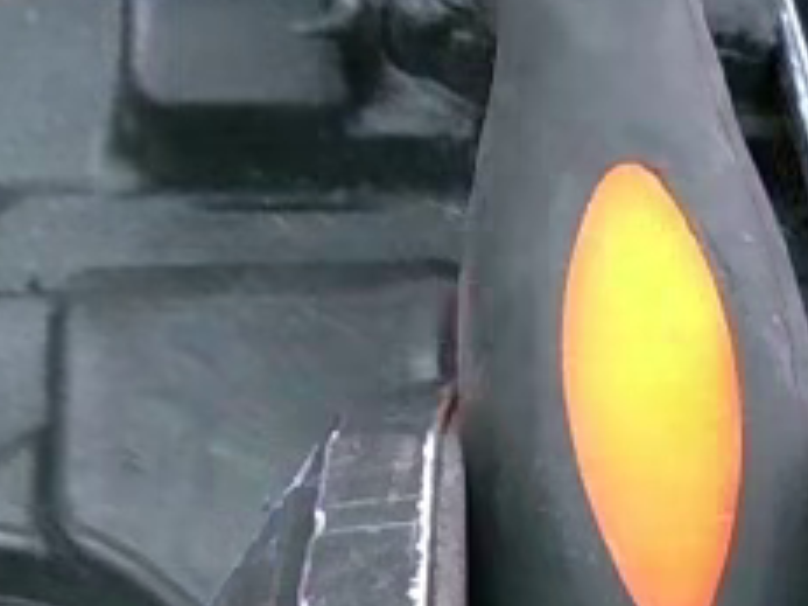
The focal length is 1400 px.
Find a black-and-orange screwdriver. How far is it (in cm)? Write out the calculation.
Pixel: (638, 380)
Endpoints: (471, 237), (775, 218)
Apparent size = √((775 - 471)² + (237 - 218)²) = 305 px
Real size ≈ 2.0 cm
Depth = focal length × real size / apparent size = 1400 × 2.0 / 305 = 9.2 cm
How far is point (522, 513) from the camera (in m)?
0.08
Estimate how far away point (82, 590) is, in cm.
11.0
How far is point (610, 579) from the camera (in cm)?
8.1
